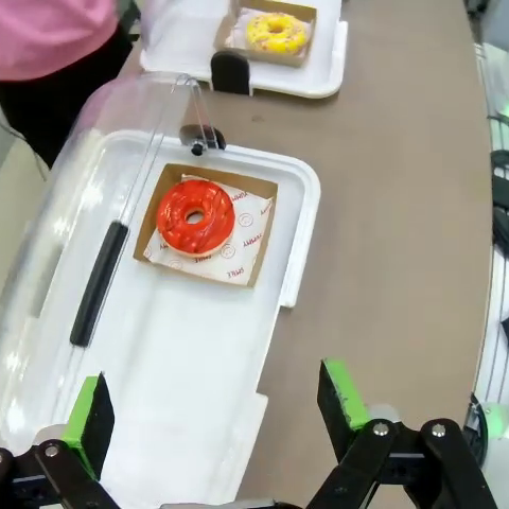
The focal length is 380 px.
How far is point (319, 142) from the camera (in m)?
0.482
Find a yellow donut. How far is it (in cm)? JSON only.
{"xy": [276, 32], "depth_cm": 51.2}
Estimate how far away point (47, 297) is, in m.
0.280
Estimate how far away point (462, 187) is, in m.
0.438
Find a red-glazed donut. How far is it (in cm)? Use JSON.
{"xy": [198, 239], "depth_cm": 42.9}
